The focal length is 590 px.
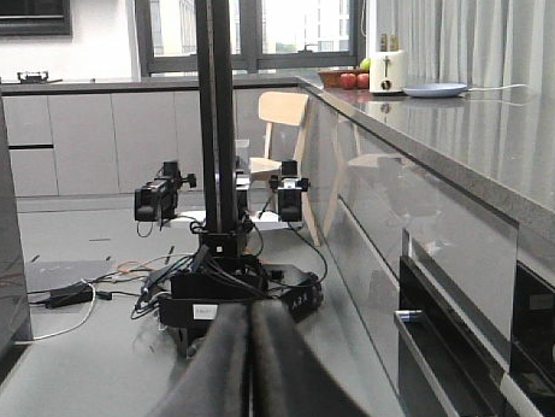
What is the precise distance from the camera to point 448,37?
2.817 metres

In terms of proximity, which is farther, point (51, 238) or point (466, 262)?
point (51, 238)

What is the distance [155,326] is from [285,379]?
2303 mm

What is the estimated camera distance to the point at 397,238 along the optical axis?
1.530m

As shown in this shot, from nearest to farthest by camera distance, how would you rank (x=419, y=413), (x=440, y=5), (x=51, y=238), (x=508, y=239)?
(x=508, y=239) < (x=419, y=413) < (x=440, y=5) < (x=51, y=238)

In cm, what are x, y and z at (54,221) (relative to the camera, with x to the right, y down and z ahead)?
(-142.0, 8.1, 374.9)

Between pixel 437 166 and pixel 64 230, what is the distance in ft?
9.470

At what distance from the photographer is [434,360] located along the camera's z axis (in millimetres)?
1248

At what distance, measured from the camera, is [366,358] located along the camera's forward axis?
1.981 metres

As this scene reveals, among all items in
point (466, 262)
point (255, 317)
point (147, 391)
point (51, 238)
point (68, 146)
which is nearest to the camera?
point (255, 317)

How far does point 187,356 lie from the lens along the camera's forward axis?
200.2cm

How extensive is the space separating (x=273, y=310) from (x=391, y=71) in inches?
90.78

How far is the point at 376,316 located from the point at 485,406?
2.902 feet

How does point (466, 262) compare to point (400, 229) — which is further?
point (400, 229)

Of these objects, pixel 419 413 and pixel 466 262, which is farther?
pixel 419 413

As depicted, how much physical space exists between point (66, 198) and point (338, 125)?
2450 millimetres

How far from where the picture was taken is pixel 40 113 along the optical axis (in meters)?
3.876

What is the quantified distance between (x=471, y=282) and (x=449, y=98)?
118.5 cm

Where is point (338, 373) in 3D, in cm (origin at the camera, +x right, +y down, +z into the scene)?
(19.7, 53.2, 196.5)

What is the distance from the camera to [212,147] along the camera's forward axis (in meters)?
2.092

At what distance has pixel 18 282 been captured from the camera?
213.0 cm

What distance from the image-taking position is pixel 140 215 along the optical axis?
212.7 cm

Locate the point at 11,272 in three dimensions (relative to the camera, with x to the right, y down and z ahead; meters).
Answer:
(-0.934, 0.226, 2.067)
